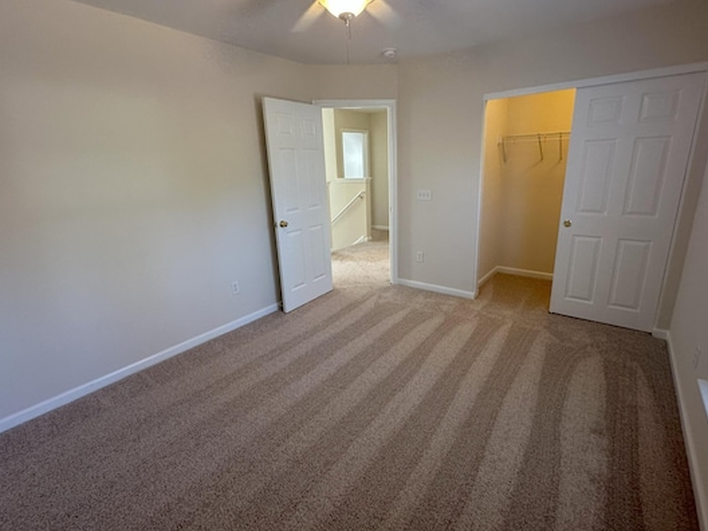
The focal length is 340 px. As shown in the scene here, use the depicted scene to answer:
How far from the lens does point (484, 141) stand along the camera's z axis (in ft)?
10.8

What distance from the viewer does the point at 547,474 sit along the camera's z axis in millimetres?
1596

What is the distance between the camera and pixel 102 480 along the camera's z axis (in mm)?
1707

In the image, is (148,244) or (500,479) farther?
(148,244)

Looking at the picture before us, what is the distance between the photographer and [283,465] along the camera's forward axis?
68.0 inches

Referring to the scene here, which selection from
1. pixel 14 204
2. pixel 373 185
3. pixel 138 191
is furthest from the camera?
pixel 373 185

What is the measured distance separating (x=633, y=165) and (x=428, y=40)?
1.91 meters

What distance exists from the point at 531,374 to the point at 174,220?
284 centimetres

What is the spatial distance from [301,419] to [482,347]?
1.49 m

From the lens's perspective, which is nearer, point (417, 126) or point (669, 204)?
point (669, 204)

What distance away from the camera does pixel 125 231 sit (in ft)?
7.84

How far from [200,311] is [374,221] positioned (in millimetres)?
5073

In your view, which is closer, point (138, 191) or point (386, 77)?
point (138, 191)

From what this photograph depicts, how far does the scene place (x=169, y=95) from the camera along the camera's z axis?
8.12 feet

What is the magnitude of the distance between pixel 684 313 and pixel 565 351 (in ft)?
2.53

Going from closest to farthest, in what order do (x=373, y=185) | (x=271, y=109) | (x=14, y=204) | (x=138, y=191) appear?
(x=14, y=204) < (x=138, y=191) < (x=271, y=109) < (x=373, y=185)

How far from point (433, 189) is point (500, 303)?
1385mm

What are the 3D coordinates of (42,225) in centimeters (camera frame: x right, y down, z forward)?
(-184, -24, 205)

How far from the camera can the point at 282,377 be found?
2427 millimetres

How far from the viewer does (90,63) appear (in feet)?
6.87

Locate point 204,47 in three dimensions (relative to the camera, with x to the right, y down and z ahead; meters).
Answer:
(-1.14, -1.68, 2.59)

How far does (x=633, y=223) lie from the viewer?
2649 mm

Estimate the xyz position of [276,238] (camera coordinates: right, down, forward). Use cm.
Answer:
(-73, -27, 328)
